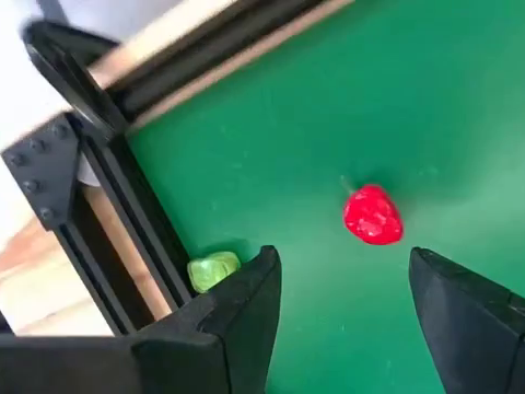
To center on the black frame rail at <127, 208>, the arm must translate left.
The remaining forward travel before the fingers are even with the black frame rail at <127, 208> is 0.123 m.
